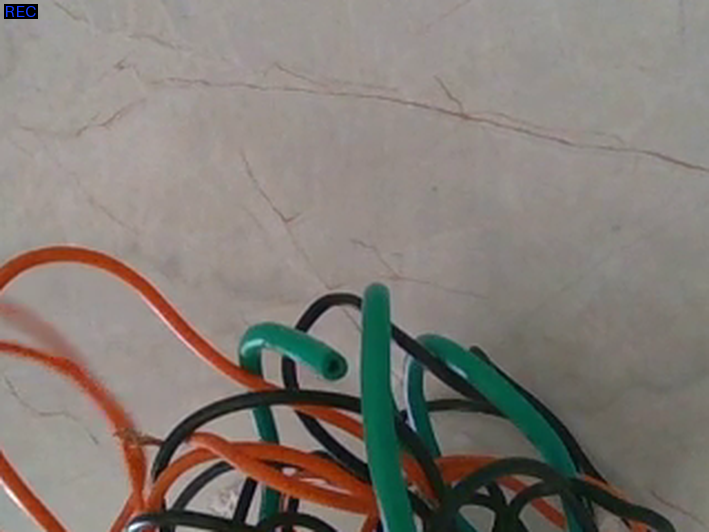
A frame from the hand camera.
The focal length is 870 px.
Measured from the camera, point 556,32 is 12 cm away.
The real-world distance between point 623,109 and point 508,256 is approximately 3 cm.
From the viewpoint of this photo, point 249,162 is 16 cm away.
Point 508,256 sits 13 cm from the camera.
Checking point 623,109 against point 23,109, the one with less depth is point 623,109.
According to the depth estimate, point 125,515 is 19 cm from the camera.
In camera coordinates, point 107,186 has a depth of 18 cm.
